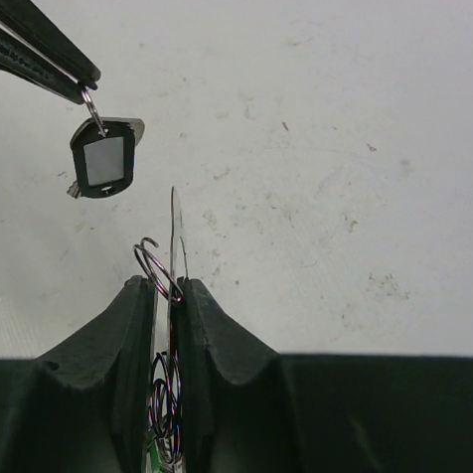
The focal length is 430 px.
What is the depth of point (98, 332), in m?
0.093
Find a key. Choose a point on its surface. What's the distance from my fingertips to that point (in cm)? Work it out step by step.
Where the fingertips would meet: at (165, 286), depth ≈ 14.9 cm
Key: at (107, 137), depth ≈ 14.4 cm
Ahead = object depth - fingertip depth = 14.4 - 14.9 = -0.5 cm
Right of the fingertips ≈ -1.9 cm
Down from the fingertips ≈ -5.0 cm
Straight-line distance = sqrt(ahead^2 + right^2 + down^2) = sqrt((-0.5)^2 + (-1.9)^2 + (-5.0)^2) = 5.4 cm
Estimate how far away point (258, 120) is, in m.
0.461
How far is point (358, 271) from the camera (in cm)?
39.3
